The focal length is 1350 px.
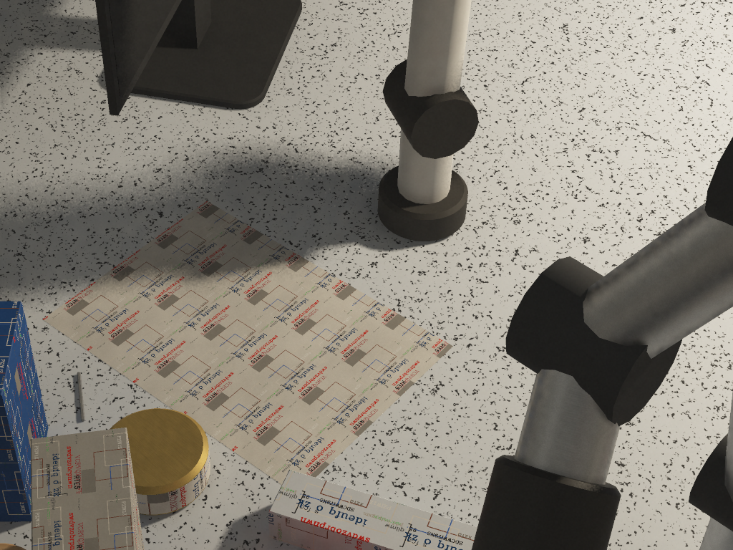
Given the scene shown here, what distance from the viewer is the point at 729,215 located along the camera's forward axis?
0.596 metres

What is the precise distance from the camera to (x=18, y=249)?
1258mm

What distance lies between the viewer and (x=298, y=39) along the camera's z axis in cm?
151.6

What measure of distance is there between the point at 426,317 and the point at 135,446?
0.299 metres

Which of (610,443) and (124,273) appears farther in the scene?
(124,273)

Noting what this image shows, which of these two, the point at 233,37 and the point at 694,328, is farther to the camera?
the point at 233,37

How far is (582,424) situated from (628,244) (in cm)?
64.0

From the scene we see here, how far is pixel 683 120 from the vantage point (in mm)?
1432

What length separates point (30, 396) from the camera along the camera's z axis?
1.035 metres

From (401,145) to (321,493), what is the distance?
1.201 feet

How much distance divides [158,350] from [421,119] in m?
0.304

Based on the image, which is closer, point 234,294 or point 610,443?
point 610,443

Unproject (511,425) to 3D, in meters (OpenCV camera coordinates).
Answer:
(0.121, 0.126, 1.125)

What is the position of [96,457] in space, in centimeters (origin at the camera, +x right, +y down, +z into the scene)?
(-16.4, 11.2, 82.3)

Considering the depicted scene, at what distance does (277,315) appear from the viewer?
3.962 feet

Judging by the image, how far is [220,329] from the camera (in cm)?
119.3

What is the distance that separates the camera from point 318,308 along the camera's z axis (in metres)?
1.216
